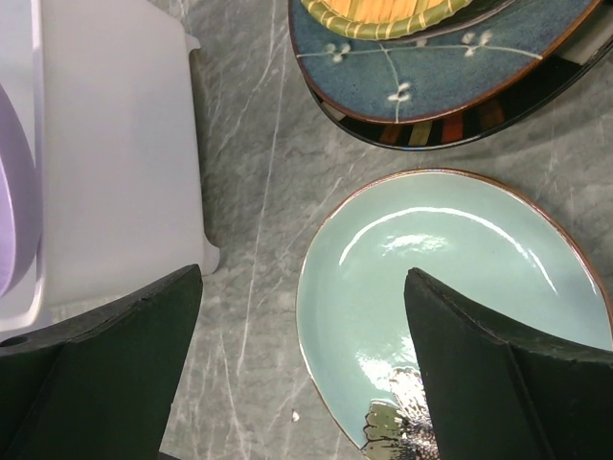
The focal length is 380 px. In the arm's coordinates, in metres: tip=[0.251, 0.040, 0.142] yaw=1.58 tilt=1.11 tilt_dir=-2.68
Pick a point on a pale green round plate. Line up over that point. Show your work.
Pale green round plate: pixel (454, 224)
Where the gripper would land: (439, 265)
Offset right in the picture ≈ 0.011 m
Offset up in the picture ≈ 0.027 m
Picture right, in the arm's axes = (cos(yaw), sin(yaw)) = (cos(1.58), sin(1.58)) = (-0.009, 1.000)
Picture up, in the arm's axes = (-sin(yaw), cos(yaw)) = (-1.000, -0.009)
Move = offset right × picture right + offset up × picture up = 0.011 × (-0.009, 1.000) + 0.027 × (-1.000, -0.009) = (-0.027, 0.011) m
Goal = tip + move = (0.251, 0.040) + (-0.027, 0.011) = (0.224, 0.051) m
Distance to move = √((-0.027)² + 0.011²) = 0.029 m
Lined up before the move (within 0.02 m)? 0.029 ≥ 0.02, so no
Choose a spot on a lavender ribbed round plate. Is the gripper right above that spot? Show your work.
Lavender ribbed round plate: pixel (20, 184)
Where the gripper would land: (439, 265)
Offset right in the picture ≈ -0.164 m
Offset up in the picture ≈ 0.048 m
Picture right, in the arm's axes = (cos(yaw), sin(yaw)) = (cos(1.58), sin(1.58)) = (-0.009, 1.000)
Picture up, in the arm's axes = (-sin(yaw), cos(yaw)) = (-1.000, -0.009)
Move = offset right × picture right + offset up × picture up = -0.164 × (-0.009, 1.000) + 0.048 × (-1.000, -0.009) = (-0.047, -0.164) m
Goal = tip + move = (0.251, 0.040) + (-0.047, -0.164) = (0.204, -0.124) m
Distance to move = √((-0.047)² + (-0.164)²) = 0.171 m
Lined up (within 0.02 m)? 0.171 ≥ 0.02, so no
